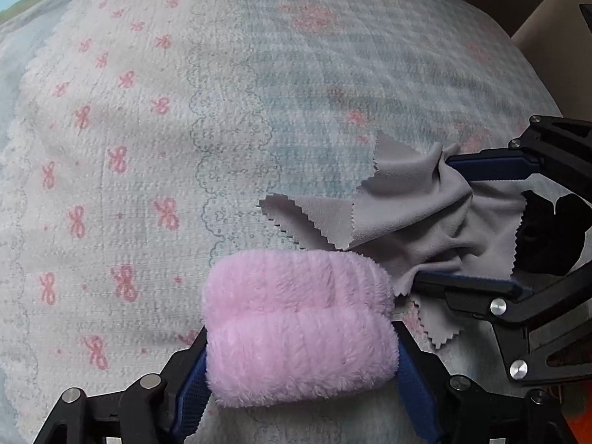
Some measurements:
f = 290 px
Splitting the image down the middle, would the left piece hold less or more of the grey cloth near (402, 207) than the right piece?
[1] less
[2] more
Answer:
[1] less
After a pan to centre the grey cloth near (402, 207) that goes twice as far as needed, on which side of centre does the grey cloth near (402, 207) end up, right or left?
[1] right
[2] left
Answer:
[2] left
